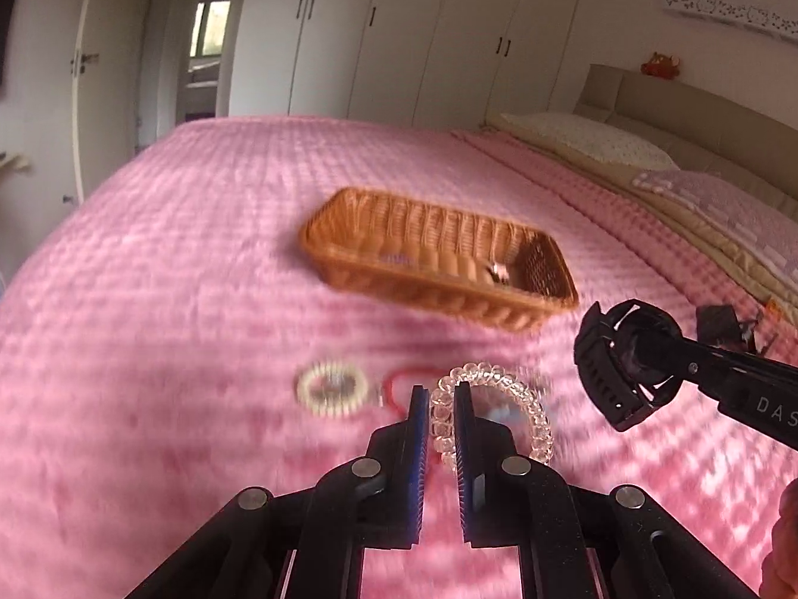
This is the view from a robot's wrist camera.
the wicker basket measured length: 29.2 centimetres
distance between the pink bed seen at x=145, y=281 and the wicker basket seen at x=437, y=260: 35.2 centimetres
